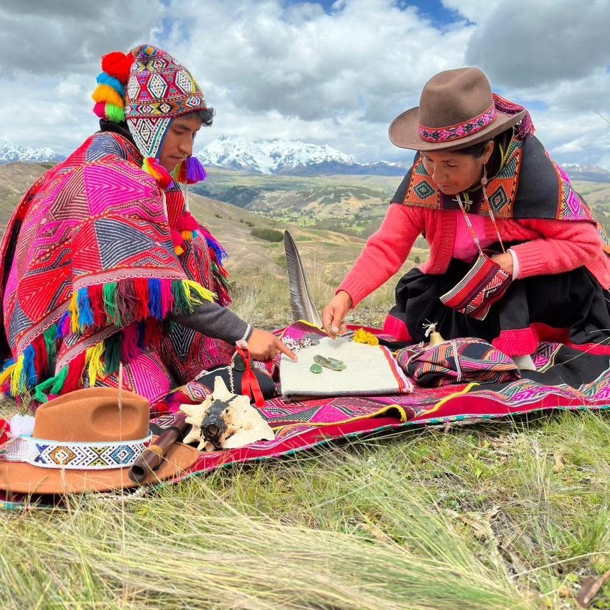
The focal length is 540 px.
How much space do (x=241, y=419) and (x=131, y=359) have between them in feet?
2.55

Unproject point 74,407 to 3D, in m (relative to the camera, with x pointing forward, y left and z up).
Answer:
(1.83, 0.78, -0.35)

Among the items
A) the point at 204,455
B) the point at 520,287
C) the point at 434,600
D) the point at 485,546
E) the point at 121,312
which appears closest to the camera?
the point at 434,600

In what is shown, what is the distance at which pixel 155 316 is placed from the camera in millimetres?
2568

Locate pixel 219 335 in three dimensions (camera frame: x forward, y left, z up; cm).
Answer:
(268, 43, -15)

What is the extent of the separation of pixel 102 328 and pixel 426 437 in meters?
1.59

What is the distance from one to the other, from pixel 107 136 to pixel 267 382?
151cm

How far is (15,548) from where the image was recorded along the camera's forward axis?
153 cm

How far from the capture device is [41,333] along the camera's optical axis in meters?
2.70

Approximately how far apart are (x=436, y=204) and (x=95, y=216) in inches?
74.0

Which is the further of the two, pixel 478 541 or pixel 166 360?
pixel 166 360

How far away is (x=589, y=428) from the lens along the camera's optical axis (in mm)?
2301

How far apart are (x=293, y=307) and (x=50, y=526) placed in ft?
8.47

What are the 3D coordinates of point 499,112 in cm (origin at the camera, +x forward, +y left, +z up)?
(278, -100, 99)

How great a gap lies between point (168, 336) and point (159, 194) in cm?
77

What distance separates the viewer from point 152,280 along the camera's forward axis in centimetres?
250

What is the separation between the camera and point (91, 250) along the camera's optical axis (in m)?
2.48

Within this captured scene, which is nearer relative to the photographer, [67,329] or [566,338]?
[67,329]

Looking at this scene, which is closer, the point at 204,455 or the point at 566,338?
the point at 204,455

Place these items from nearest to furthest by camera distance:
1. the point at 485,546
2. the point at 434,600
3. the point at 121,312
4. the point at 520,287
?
the point at 434,600 < the point at 485,546 < the point at 121,312 < the point at 520,287

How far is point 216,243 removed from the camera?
353cm

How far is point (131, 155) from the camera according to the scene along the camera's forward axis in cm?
284

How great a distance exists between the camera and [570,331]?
10.3 feet
